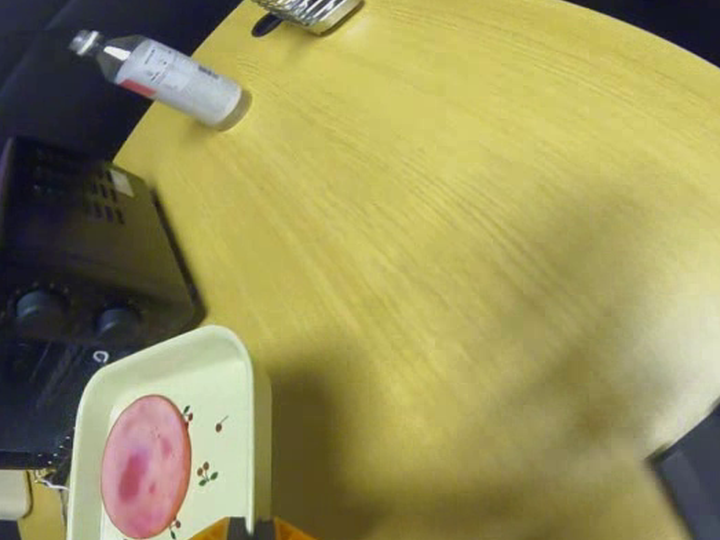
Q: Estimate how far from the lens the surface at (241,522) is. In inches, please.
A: about 4.7 inches
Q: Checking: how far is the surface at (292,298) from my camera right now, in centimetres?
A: about 32.4 centimetres
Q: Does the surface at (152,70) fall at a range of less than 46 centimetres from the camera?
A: yes
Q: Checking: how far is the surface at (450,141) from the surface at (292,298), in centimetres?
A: about 16.9 centimetres
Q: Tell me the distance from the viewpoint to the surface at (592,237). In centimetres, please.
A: about 21.7 centimetres
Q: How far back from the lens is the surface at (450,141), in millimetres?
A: about 284 millimetres
